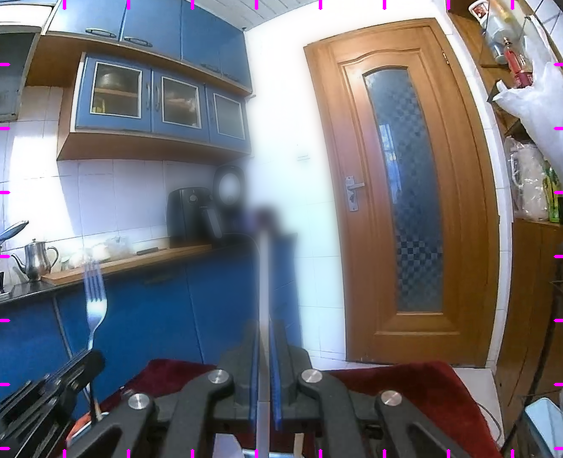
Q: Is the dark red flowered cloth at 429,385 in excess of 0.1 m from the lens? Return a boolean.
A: True
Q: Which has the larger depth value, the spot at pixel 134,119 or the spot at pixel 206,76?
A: spot at pixel 206,76
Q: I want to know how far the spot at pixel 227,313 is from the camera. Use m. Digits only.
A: 1.015
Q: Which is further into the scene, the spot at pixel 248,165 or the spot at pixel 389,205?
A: spot at pixel 248,165
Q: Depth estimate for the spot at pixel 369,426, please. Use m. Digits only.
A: 0.057
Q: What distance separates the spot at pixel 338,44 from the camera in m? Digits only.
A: 1.237
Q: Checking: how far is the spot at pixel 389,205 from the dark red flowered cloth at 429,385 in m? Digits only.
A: 1.041
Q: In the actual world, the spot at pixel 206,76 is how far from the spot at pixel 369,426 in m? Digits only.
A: 1.555
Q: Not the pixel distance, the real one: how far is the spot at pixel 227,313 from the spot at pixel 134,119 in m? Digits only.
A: 0.926
